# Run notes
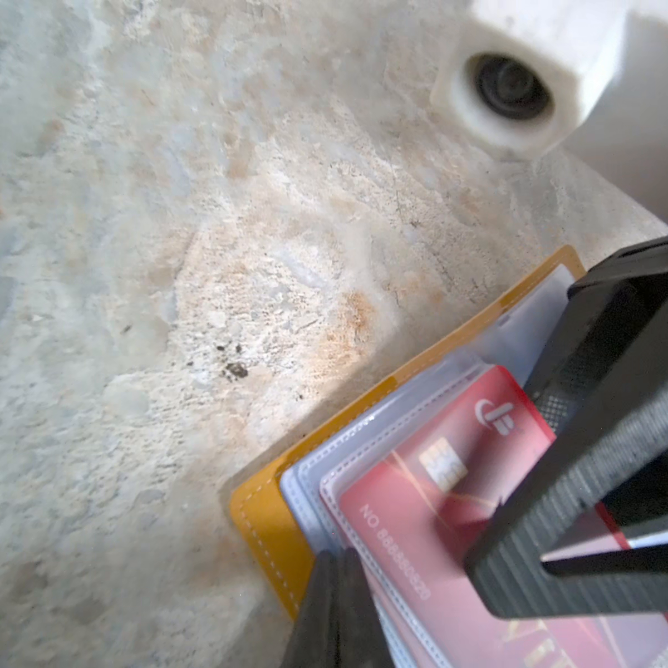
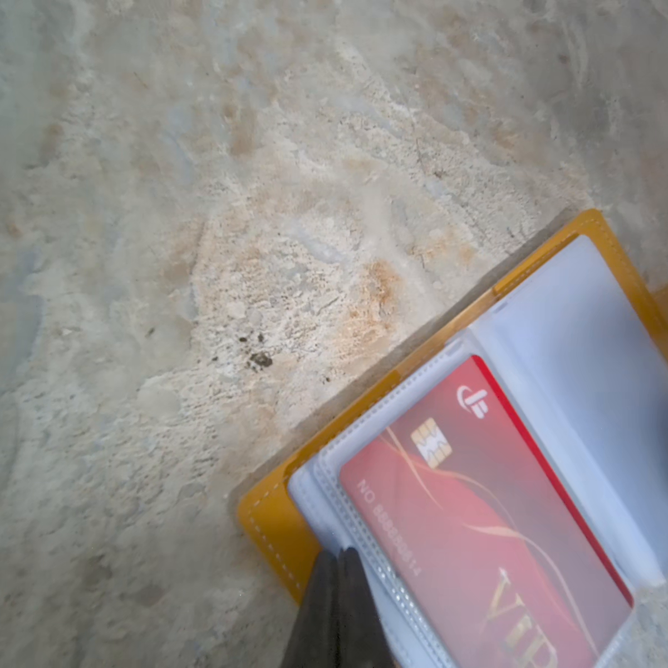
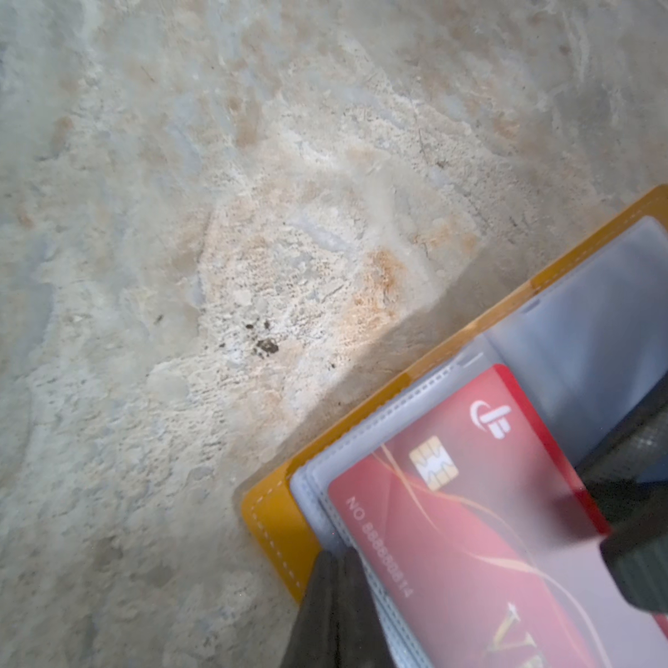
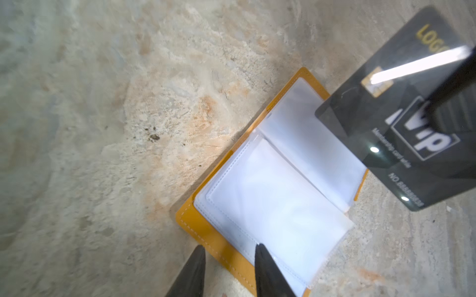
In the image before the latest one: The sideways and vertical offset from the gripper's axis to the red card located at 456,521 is 30 mm to the right and 13 mm up.
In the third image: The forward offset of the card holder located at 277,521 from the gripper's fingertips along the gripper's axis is 7 mm.
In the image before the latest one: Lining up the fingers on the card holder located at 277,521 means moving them 14 mm to the left and 8 mm up.
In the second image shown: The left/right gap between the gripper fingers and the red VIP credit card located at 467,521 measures 37 mm to the right.
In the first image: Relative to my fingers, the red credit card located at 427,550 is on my right.
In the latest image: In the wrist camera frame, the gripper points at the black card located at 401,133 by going up.
